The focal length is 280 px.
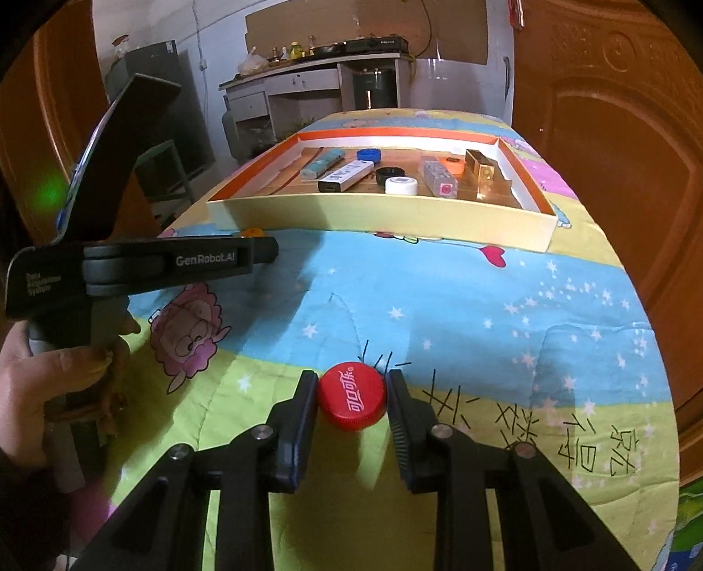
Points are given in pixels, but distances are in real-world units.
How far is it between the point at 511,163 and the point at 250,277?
30.3 centimetres

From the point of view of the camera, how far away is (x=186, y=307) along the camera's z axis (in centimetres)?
18.2

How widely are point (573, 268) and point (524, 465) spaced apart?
0.185 metres

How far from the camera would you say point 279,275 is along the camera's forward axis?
0.629 feet

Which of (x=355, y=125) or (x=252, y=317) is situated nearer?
(x=252, y=317)

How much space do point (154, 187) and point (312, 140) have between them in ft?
8.098

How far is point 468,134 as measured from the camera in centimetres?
32.3

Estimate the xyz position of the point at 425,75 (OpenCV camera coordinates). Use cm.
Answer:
(49.3, -144.9, 147.0)

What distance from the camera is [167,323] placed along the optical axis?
17.2 centimetres

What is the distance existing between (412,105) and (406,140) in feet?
5.673

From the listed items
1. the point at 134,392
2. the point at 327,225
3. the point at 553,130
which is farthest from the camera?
the point at 553,130

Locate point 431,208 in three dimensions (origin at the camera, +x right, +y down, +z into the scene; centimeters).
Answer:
(5.6, -5.5, 18.8)

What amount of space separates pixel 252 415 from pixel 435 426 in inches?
3.60

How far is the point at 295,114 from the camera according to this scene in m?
1.713

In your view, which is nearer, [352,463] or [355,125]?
[352,463]

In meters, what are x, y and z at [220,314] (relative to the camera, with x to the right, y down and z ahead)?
(-0.088, 0.018, 0.173)

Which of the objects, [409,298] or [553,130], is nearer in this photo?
[409,298]

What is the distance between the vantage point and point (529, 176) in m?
0.215

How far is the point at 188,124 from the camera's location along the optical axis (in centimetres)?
206.1

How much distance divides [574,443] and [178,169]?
174.4cm

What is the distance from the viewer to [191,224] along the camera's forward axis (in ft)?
0.913

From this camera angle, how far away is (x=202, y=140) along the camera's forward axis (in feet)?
7.480

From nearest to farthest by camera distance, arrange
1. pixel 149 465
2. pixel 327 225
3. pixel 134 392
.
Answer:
pixel 149 465
pixel 134 392
pixel 327 225
